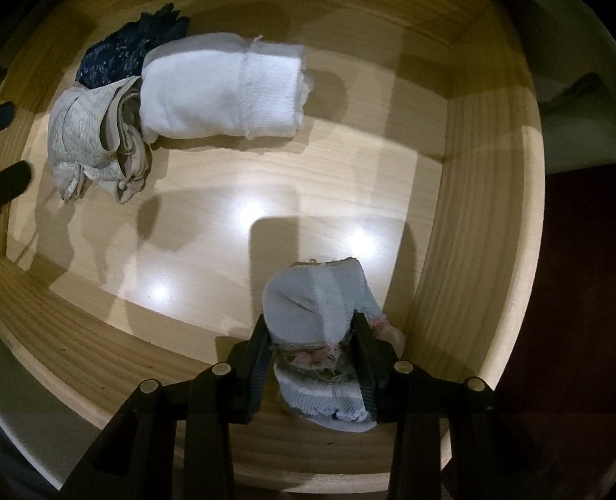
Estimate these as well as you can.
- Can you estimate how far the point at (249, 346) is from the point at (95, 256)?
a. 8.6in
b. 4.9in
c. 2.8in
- b. 4.9in
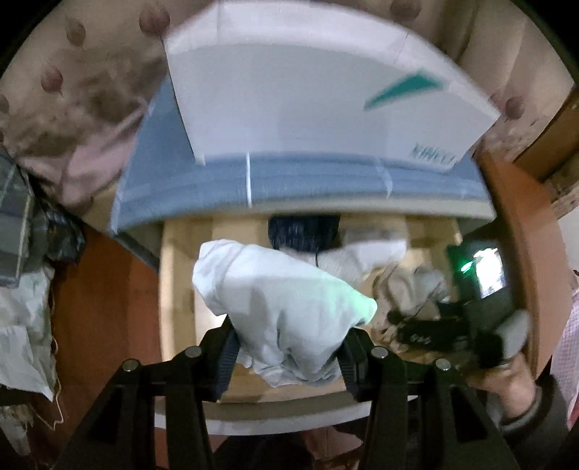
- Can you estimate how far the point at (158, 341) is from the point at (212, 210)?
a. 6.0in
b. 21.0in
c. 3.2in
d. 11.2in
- b. 21.0in
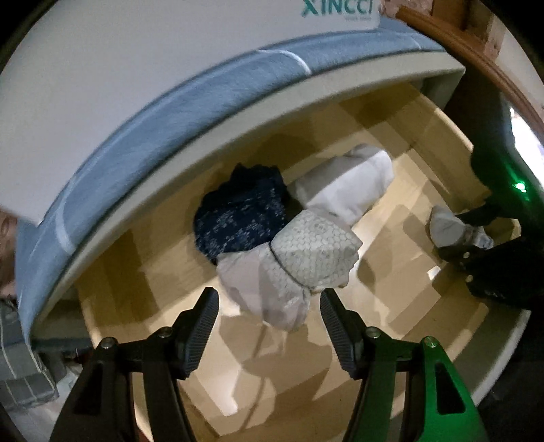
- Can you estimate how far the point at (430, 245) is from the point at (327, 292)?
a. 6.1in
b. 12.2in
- a. 6.1in
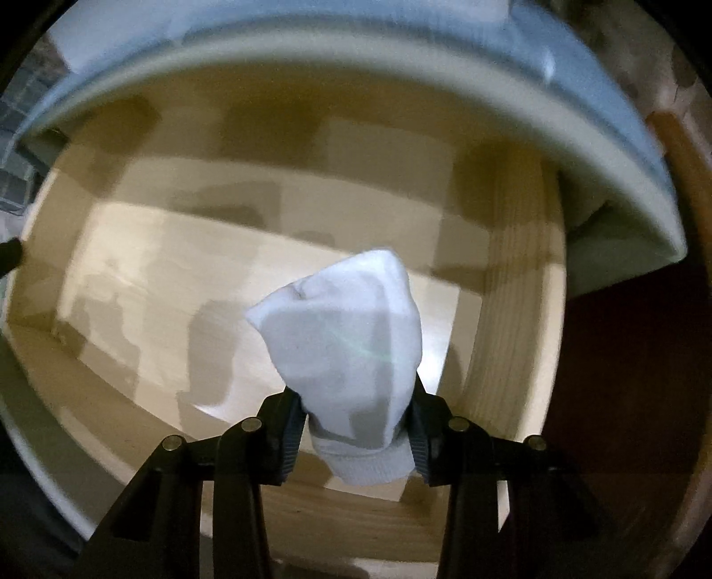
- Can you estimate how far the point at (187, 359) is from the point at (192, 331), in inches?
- 0.7in
